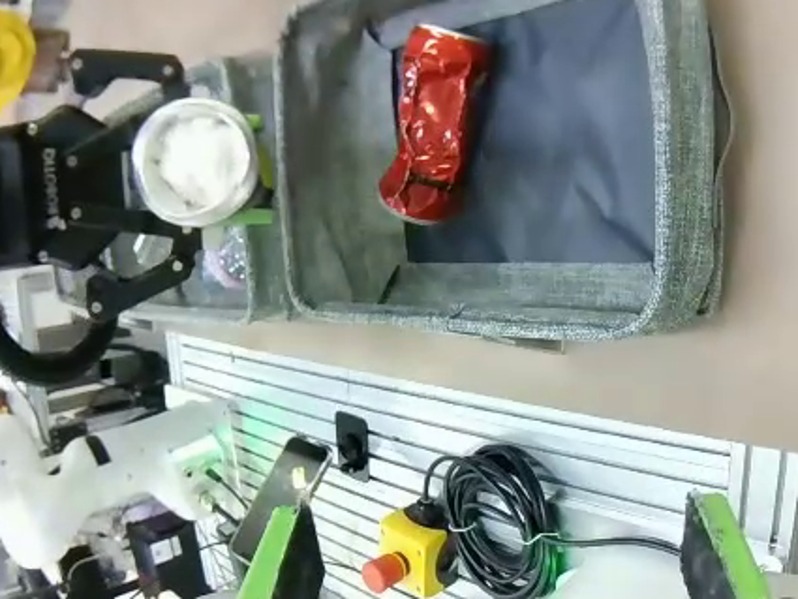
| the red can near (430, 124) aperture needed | 4.9 centimeters |
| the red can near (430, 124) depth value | 41.8 centimeters |
